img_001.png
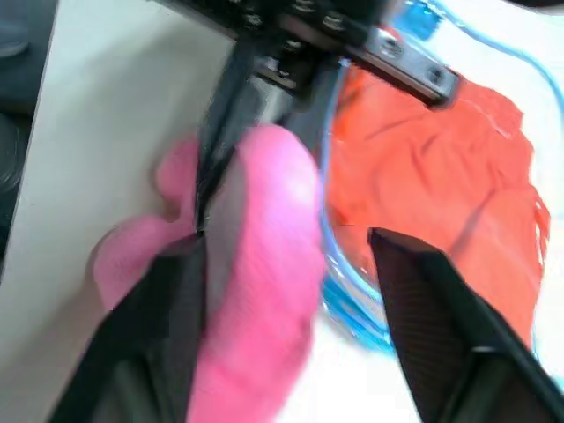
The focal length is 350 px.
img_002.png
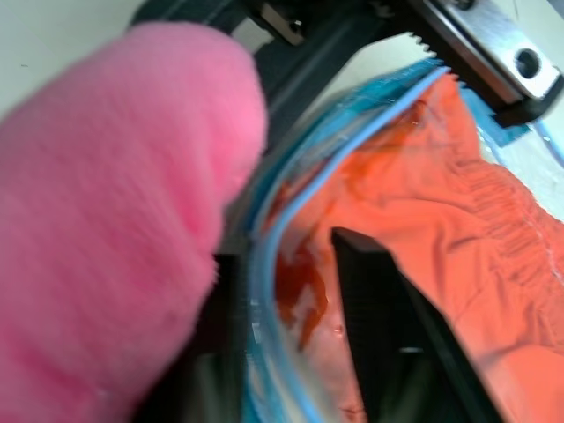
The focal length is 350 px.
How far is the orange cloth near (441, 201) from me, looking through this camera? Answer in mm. 144
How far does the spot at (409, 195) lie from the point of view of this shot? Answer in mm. 135
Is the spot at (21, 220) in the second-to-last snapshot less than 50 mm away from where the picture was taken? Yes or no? No.
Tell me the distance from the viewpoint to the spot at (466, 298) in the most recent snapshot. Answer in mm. 137
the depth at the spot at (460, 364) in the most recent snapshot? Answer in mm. 61
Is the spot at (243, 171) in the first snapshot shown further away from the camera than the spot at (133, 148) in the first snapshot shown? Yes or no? No.
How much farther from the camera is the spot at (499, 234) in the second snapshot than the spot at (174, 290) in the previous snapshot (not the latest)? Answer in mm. 91
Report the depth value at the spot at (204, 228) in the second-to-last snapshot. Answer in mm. 92
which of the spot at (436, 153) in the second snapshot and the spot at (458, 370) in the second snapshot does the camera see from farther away spot at (436, 153) in the second snapshot
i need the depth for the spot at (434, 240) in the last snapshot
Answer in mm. 136
